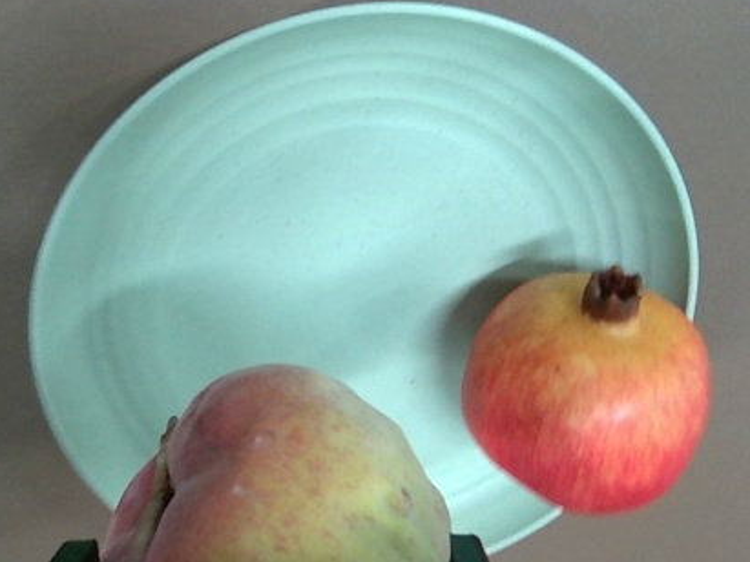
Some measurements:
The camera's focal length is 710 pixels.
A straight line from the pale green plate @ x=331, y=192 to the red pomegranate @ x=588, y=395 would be 102 millimeters long.
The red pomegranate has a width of 74 millimeters.
